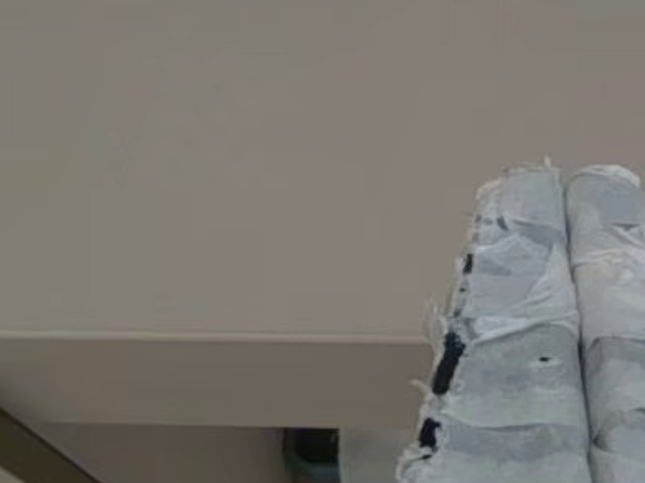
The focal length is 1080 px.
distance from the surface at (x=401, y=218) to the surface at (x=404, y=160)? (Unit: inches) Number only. 0.6
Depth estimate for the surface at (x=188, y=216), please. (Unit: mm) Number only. 257
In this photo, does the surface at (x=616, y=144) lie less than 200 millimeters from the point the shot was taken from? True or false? False.
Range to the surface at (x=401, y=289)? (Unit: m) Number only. 0.240
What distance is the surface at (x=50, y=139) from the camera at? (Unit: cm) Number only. 27.3
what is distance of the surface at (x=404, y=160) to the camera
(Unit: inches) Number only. 10.1
